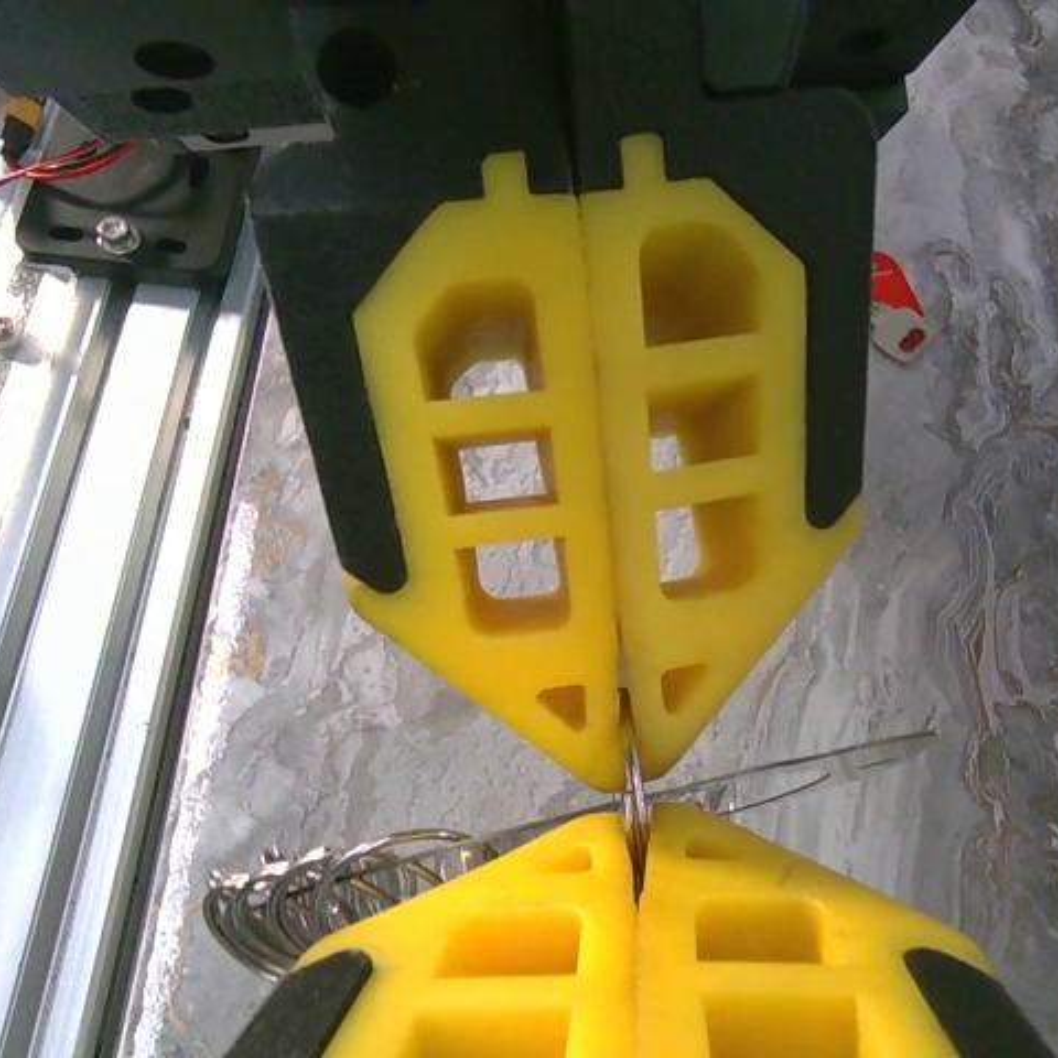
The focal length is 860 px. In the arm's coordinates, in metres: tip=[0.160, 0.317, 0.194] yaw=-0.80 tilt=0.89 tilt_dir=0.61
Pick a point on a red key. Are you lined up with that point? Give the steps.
Red key: at (907, 309)
Where the gripper would land if lowered straight down: (518, 899)
Error right in the image ≈ 0.150 m
Error up in the image ≈ 0.221 m
Image right, in the arm's axes = (cos(yaw), sin(yaw)) = (cos(-0.80), sin(-0.80)) = (0.697, -0.717)
Image up, in the arm's axes = (-sin(yaw), cos(yaw)) = (0.717, 0.697)
Move = error right * image right + error up * image up = 0.150 * (0.697, -0.717) + 0.221 * (0.717, 0.697) = (0.263, 0.046) m
Goal = tip + move = (0.160, 0.317) + (0.263, 0.046) = (0.423, 0.363) m
Length of the move = sqrt(0.263^2 + 0.046^2) = 0.267 m
Lined up (within 0.02 m)? 0.267 >= 0.02, so no
